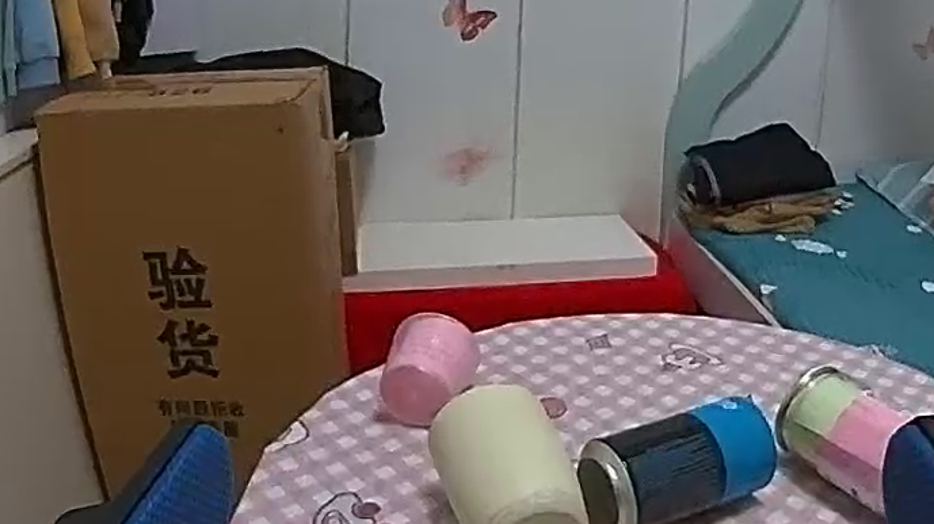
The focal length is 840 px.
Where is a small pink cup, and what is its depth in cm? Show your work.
Location: (431, 366)
Edge pixels: (412, 424), (447, 316)
Apparent size = sqrt((447 - 412)**2 + (424 - 316)**2) = 114 px
Physical size ~ 8.6 cm
Distance from the camera = focal length * physical size / apparent size = 840 * 8.6 / 114 = 63.4 cm
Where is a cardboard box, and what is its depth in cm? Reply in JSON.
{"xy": [190, 194], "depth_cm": 114.1}
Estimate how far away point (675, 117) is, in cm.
200.7
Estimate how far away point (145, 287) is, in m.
1.171
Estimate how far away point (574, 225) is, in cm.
196.4
